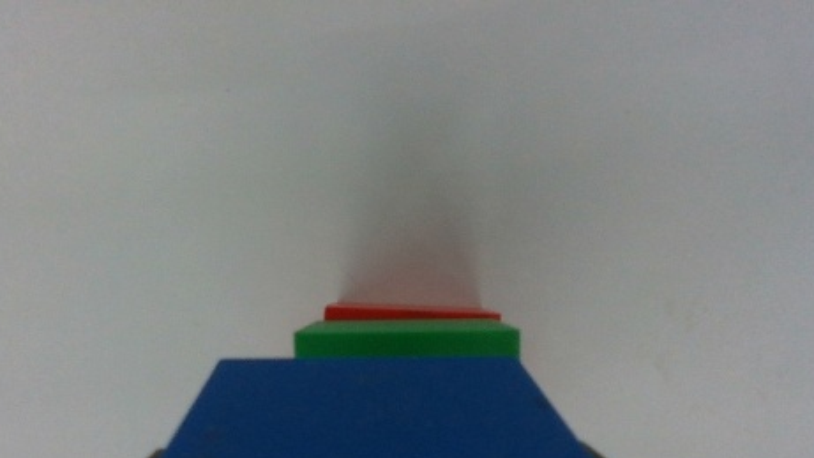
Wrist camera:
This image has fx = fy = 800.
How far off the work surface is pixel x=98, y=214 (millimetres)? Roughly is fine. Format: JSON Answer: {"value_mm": 0}
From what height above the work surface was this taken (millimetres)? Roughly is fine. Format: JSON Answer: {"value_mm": 269}
